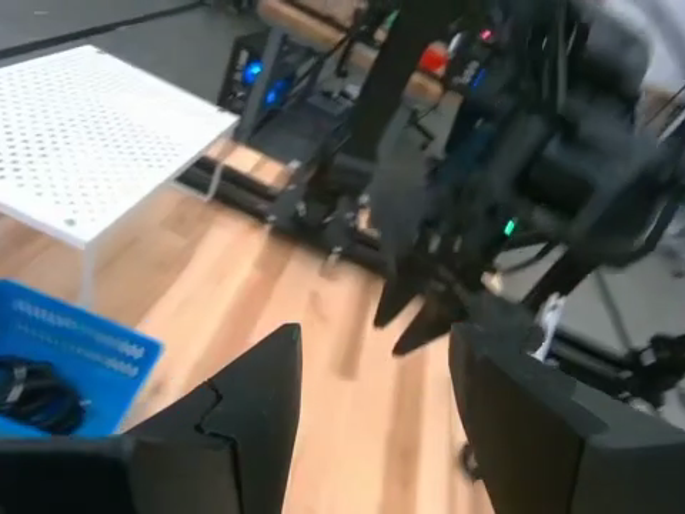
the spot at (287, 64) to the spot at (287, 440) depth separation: 2216 millimetres
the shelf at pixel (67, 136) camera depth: 447 millimetres
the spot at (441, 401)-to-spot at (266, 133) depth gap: 1953 millimetres
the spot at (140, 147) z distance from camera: 479 millimetres
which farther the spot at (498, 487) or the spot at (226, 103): the spot at (226, 103)
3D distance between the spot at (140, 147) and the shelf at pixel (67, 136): 66 millimetres
